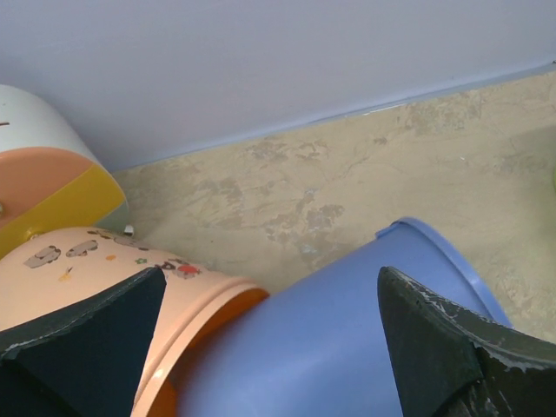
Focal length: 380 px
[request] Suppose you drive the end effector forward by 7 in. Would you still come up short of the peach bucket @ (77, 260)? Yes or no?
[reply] No.
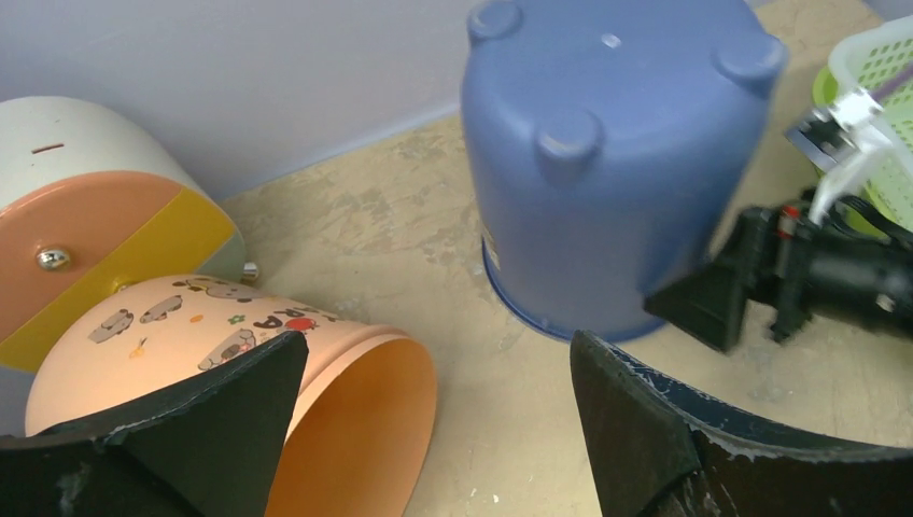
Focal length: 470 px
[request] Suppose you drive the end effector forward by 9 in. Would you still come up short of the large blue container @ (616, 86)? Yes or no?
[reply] No.
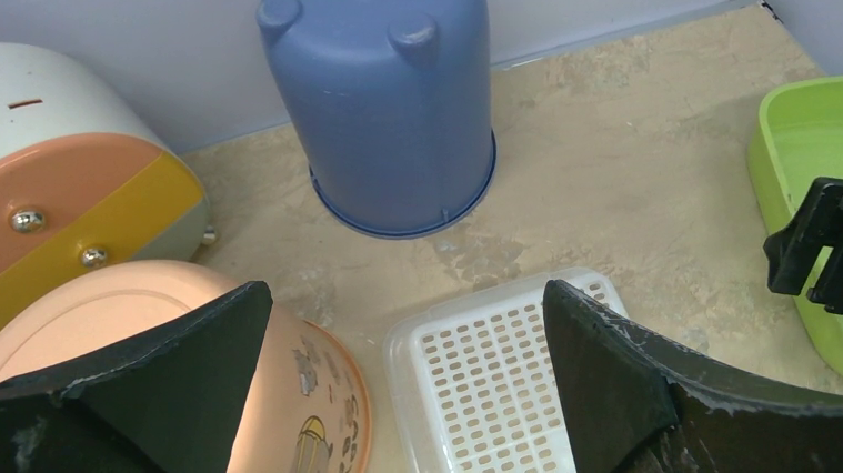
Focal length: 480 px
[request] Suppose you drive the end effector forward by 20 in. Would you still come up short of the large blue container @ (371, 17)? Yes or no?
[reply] No.
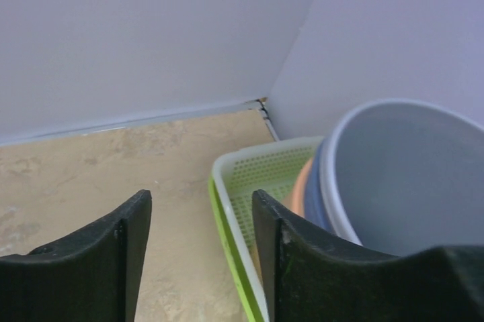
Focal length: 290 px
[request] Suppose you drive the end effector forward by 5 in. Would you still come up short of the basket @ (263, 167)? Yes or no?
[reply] Yes.
